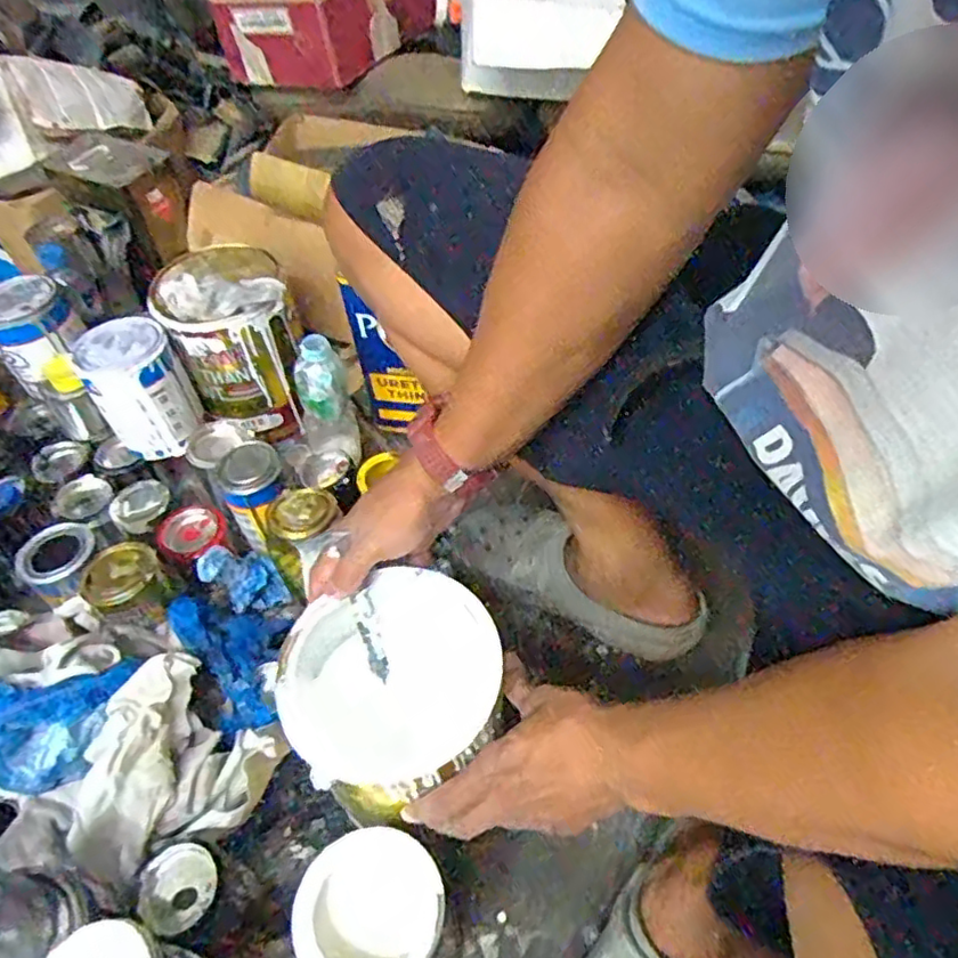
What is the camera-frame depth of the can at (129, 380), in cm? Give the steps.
Edges: (104, 322), (180, 456)
True span across the line of sight ~ 18.6 cm
Span in pixels = sqrt((180 - 104)**2 + (456 - 322)**2) = 154 px
Focal length ~ 700 px
Distance = focal length * true span / span in pixels = 700 * 18.6 / 154 = 84.5 cm
